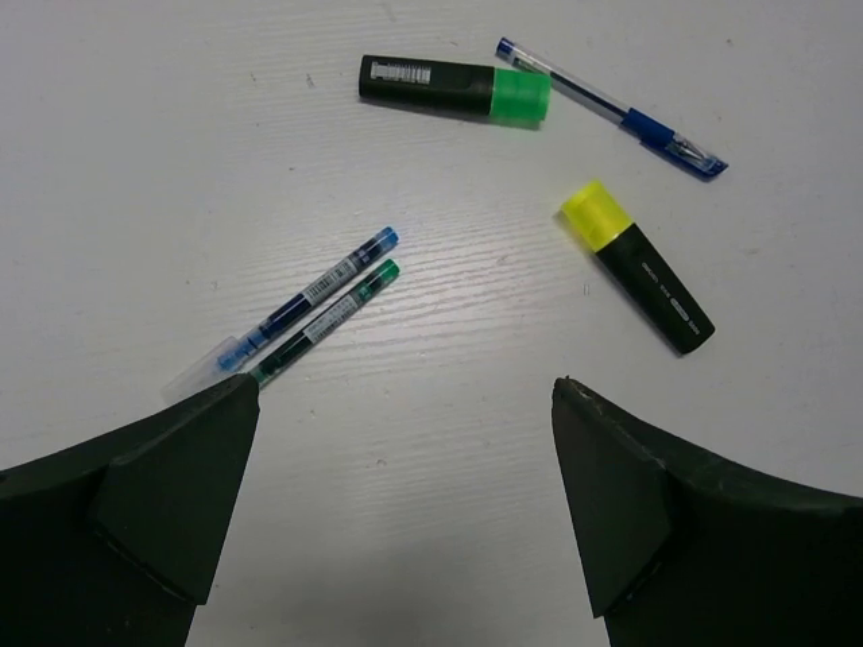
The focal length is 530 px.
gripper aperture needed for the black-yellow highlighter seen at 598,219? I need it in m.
0.024 m
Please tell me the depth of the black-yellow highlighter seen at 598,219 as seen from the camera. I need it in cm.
27.8 cm
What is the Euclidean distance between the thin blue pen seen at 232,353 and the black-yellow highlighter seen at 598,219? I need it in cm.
20.0 cm
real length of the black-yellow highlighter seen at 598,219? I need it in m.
0.102 m
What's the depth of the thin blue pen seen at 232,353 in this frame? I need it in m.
0.262 m
